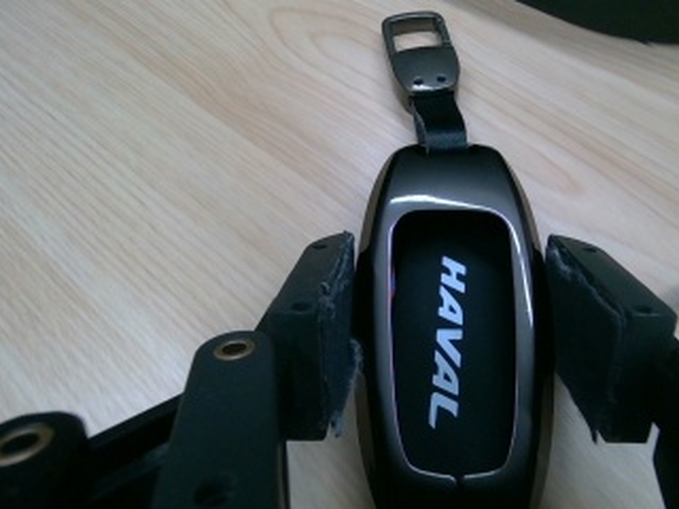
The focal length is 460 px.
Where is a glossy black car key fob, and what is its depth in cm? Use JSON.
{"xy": [453, 393], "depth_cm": 8.1}
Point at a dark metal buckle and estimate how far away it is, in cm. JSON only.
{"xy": [425, 64], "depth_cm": 13.1}
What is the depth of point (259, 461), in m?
0.05
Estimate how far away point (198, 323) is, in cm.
11.2
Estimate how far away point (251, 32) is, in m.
0.16
